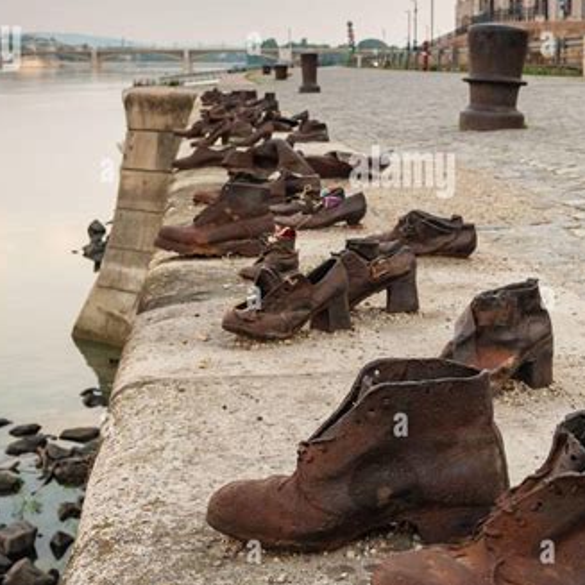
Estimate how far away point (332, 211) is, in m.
6.125
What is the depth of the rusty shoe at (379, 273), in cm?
425.4
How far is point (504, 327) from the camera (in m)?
3.320
